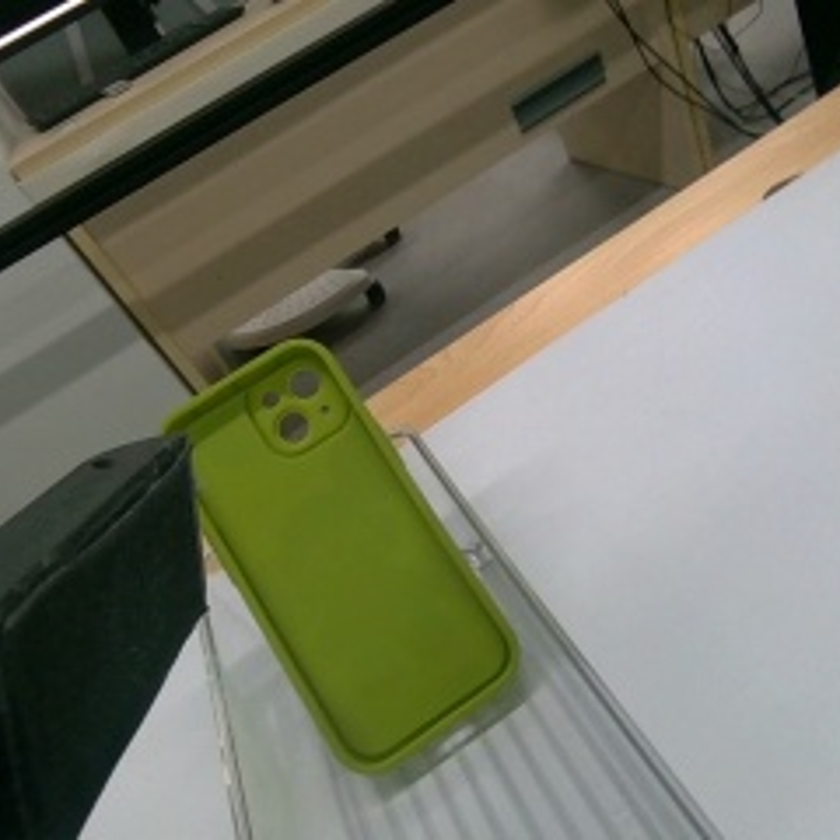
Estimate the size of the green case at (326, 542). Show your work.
Physical span ≈ 15.3 cm
Edge pixels: (224, 383), (446, 727)
Span in pixels = √((446 − 224)² + (727 − 383)²) = 409 px
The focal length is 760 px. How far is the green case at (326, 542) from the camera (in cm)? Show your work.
Distance from the camera = focal length × physical span ÷ span in pixels = 760 × 15.3 ÷ 409 = 28.4 cm
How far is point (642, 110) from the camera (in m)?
1.74
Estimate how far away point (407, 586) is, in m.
0.28
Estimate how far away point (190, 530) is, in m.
0.09
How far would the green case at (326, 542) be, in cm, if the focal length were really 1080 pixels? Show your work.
Distance from the camera = focal length × physical span ÷ span in pixels = 1080 × 15.3 ÷ 409 = 40.4 cm
